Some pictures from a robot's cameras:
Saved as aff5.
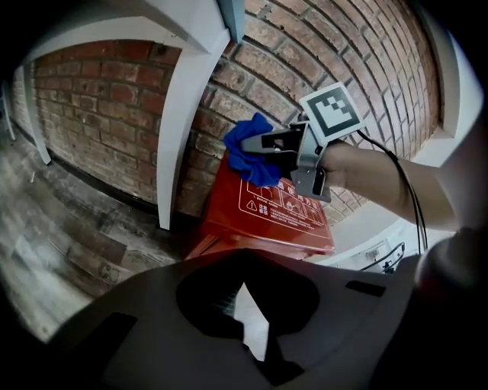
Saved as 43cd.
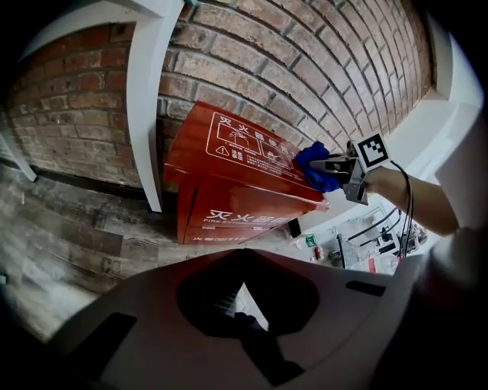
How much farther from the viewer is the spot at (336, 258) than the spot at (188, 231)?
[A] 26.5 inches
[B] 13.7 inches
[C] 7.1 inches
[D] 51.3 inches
A
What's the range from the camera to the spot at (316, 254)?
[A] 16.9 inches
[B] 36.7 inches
B
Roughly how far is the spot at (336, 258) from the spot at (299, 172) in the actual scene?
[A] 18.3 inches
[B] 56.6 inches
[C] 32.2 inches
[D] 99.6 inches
B
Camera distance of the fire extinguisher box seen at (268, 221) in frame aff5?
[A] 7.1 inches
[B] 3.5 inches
A
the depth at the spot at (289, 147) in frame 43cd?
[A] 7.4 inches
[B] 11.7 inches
B
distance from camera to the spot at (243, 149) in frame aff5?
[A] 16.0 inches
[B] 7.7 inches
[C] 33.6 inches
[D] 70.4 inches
B
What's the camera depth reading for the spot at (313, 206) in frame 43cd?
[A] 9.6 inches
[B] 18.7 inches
A
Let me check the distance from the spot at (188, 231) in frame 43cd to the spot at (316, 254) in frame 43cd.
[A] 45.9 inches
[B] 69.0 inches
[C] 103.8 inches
A
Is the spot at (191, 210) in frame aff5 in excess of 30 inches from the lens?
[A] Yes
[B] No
B
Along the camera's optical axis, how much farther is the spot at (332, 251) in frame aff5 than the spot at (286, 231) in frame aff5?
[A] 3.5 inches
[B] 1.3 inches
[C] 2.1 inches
C
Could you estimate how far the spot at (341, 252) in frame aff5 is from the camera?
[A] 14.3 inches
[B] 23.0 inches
B
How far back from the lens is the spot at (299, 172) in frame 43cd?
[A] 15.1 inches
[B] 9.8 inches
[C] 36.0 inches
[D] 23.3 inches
B
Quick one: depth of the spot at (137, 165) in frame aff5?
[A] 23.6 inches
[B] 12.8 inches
B
